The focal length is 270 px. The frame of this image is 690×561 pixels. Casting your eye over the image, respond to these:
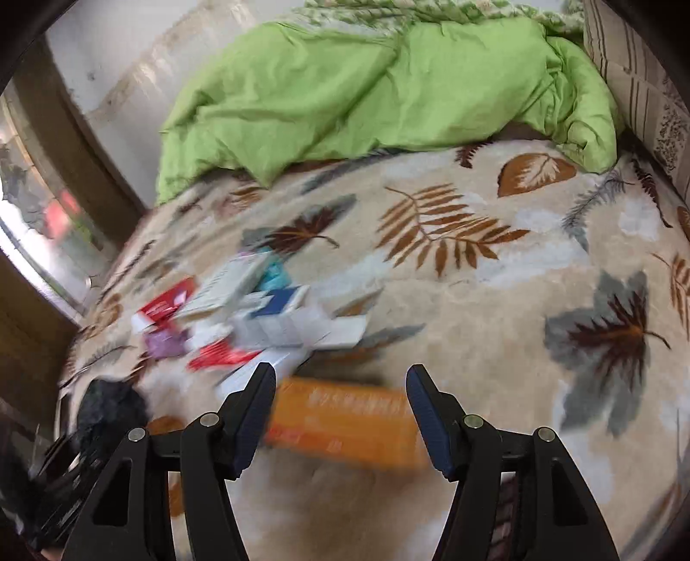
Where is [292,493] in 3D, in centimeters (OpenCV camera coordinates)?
(-3.3, 13.2, 14.1)

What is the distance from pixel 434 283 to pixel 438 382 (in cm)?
8.3

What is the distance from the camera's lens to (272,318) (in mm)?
167

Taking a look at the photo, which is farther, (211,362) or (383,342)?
(211,362)

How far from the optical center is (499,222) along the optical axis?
0.222 metres

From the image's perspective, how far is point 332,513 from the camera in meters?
0.126

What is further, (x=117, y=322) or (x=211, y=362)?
(x=117, y=322)

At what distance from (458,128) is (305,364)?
0.386m

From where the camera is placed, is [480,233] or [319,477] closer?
[319,477]

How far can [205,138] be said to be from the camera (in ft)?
1.270

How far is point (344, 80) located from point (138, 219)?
40.23 inches

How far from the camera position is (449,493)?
114mm

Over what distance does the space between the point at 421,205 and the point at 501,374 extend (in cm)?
19.9

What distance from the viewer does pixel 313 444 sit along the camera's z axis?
0.140 m

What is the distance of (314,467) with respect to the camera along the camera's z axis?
0.493 ft

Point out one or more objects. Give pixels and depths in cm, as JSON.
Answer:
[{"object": "orange box", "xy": [345, 419], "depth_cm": 14.3}]

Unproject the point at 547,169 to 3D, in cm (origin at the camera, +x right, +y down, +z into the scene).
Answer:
(28.5, -17.6, 24.8)

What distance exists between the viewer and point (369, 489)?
0.131 meters
